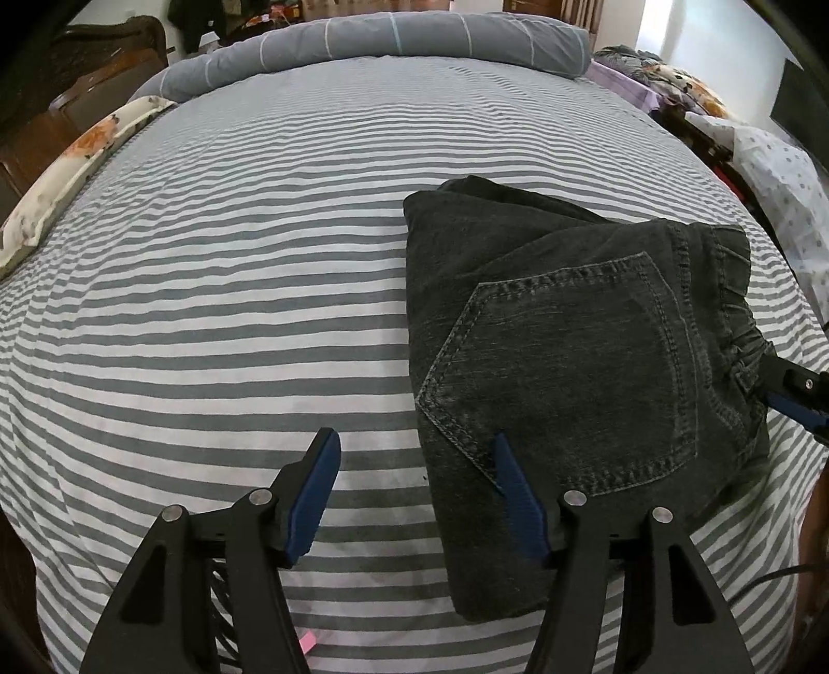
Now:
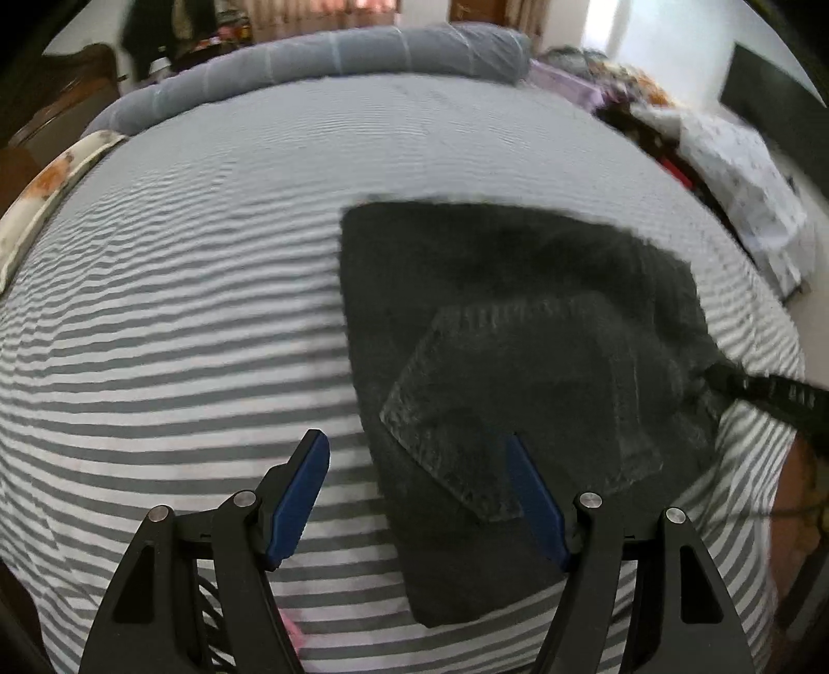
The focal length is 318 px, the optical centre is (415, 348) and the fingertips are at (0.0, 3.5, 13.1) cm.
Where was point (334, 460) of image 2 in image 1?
[382, 442]
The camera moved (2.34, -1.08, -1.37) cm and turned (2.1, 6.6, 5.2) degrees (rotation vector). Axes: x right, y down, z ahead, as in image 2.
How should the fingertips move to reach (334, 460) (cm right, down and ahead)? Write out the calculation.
Match in image 1: (382, 442)
Lens distortion: too large to triangulate
Estimated depth ≈ 14.7 cm
Right of the camera ≈ -4.0 cm
Down from the camera ≈ 5.6 cm
Offset = (right, down, depth) - fingertips = (-4.0, 5.6, 14.7) - (0.0, 3.5, 13.1) = (-4.0, 2.1, 1.6) cm
Between the fingers? no
